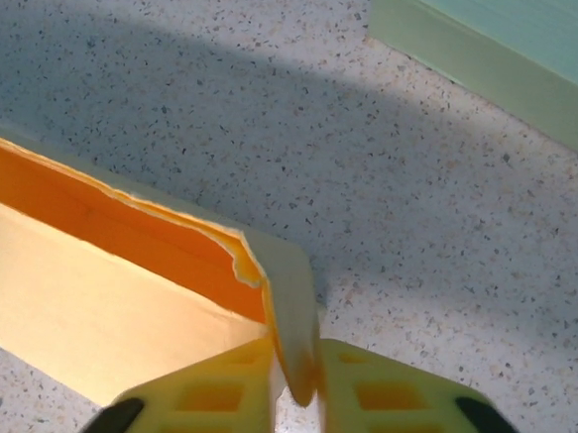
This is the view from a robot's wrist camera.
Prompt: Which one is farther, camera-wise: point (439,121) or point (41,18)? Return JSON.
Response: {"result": "point (41,18)"}

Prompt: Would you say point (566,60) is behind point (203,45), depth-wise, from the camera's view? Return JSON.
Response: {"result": false}

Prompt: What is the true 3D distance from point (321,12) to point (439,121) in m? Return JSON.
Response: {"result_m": 0.093}

